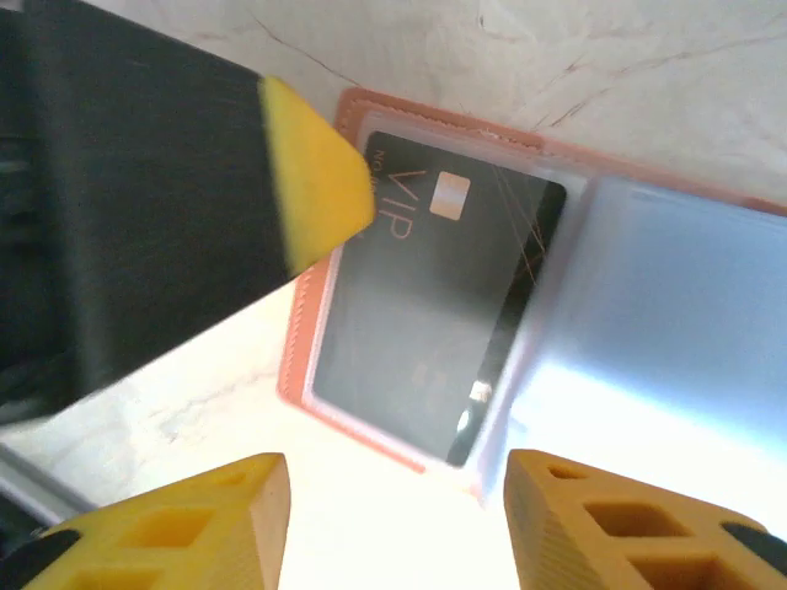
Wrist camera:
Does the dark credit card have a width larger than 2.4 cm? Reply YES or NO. YES
